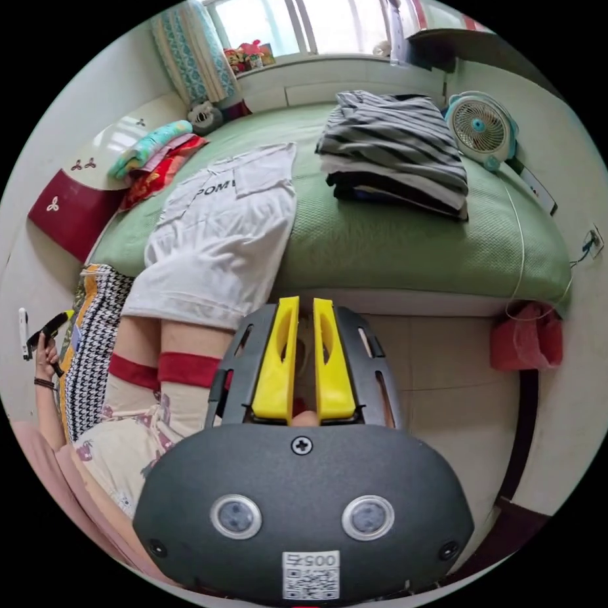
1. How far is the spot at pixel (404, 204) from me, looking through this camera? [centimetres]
29.3 cm.
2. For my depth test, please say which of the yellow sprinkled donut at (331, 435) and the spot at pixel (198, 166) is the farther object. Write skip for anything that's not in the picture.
skip
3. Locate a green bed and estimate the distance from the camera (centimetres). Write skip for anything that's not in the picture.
(385, 244), 30.5 cm
